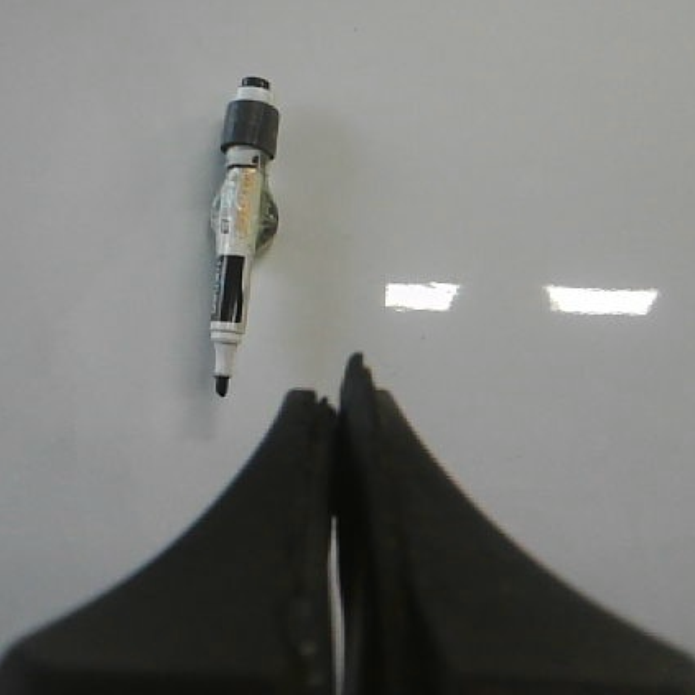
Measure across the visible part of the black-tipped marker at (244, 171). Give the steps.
Physical size ≈ 11.3 cm
Opposite edges: (242, 335), (246, 78)
Size in pixels = √((246 - 242)² + (335 - 78)²) = 257 px
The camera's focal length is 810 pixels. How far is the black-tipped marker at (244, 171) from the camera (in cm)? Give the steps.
Distance = focal length × physical size / size in pixels = 810 × 11.3 / 257 = 35.6 cm
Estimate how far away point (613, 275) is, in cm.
36.9
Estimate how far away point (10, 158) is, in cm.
37.2
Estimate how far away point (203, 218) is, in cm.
37.0
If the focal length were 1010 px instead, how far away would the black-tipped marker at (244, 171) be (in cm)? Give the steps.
Distance = focal length × physical size / size in pixels = 1010 × 11.3 / 257 = 44.4 cm
